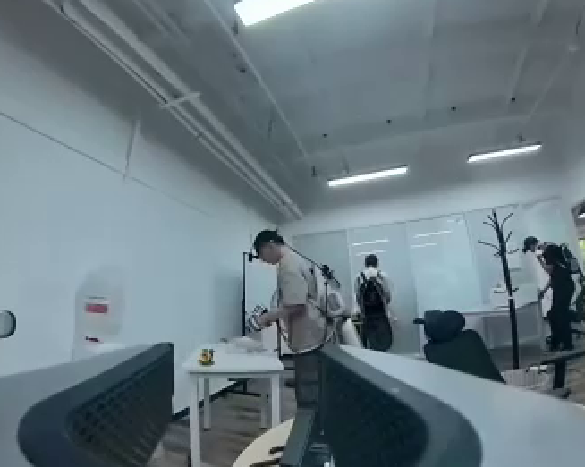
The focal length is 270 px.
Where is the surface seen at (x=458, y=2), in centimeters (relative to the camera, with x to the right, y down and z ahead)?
(182.2, -229.2, 208.4)

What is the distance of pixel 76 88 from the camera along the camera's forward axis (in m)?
1.466

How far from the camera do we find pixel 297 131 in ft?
13.925

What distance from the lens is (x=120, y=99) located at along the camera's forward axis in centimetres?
190.2

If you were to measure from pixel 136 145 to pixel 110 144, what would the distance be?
30.7 cm

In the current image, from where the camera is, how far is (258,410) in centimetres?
250.2

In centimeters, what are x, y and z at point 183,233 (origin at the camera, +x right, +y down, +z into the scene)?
(-111.3, 0.8, 262.2)

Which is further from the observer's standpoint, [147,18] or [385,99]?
[385,99]

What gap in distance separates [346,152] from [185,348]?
3.918m

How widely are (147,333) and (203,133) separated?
6.243ft

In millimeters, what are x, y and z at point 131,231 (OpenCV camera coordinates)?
(-1299, -2, 1951)

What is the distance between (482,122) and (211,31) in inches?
166.55

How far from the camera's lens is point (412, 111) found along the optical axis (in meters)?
3.926

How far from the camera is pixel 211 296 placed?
2982 millimetres

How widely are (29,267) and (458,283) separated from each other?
5.588m

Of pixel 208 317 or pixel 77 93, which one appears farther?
pixel 208 317

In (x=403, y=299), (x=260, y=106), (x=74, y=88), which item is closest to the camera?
(x=74, y=88)

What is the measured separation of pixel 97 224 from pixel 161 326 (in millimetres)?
1065

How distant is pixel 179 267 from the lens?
2.499 m

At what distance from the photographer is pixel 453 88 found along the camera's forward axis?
133.91 inches

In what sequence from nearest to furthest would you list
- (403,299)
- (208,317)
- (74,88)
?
(74,88) < (208,317) < (403,299)

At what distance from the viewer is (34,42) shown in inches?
43.25
